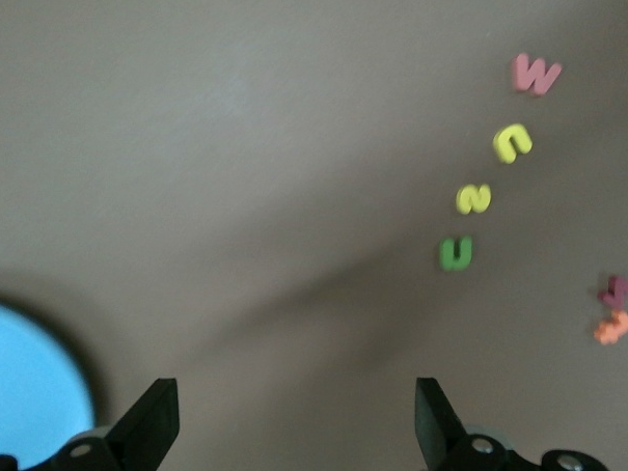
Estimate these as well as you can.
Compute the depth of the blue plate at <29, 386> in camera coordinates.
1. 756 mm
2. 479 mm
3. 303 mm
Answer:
3
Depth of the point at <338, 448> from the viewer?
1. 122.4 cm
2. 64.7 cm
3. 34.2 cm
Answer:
3
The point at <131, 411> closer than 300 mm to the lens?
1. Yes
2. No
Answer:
1
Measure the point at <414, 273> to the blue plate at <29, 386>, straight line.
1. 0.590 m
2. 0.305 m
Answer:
2
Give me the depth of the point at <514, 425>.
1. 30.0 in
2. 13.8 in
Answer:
2
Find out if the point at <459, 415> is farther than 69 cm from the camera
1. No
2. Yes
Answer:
1
